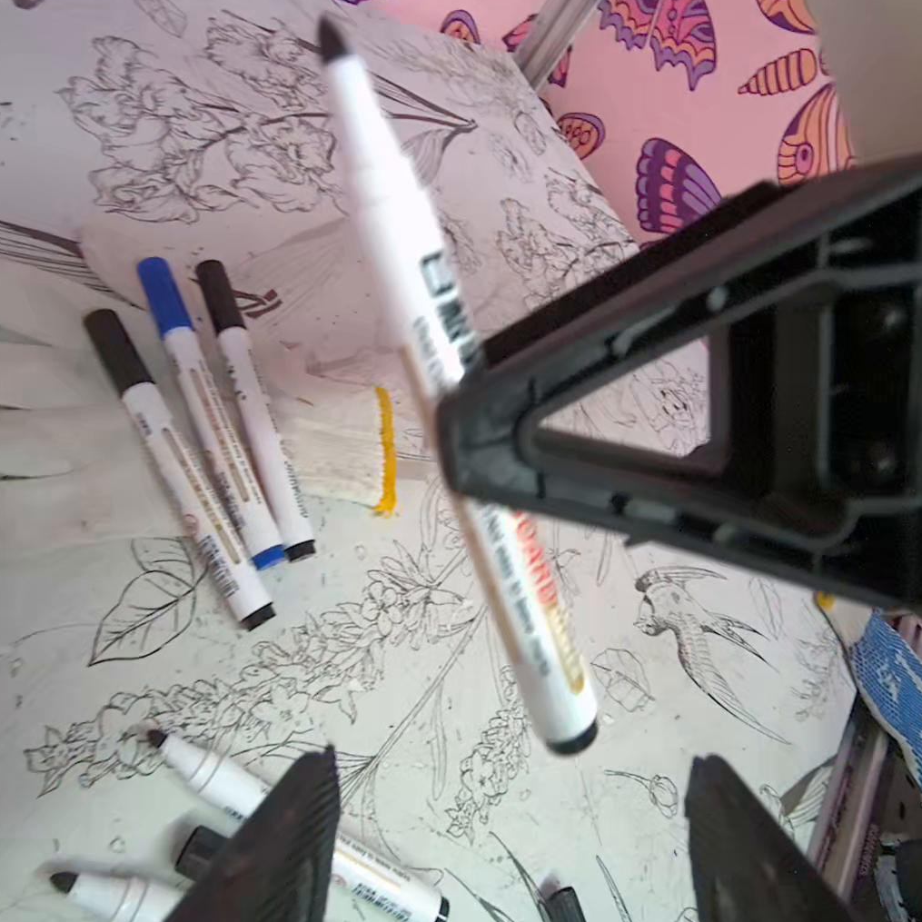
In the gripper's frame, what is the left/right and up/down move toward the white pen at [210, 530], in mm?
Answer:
Left by 121 mm / down by 50 mm.
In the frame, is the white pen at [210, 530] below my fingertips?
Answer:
No.
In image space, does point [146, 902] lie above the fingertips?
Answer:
No.
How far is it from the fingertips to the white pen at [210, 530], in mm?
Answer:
191 mm.
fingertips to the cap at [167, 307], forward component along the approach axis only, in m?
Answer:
0.202 m.
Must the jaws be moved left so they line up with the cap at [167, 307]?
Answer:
Yes.
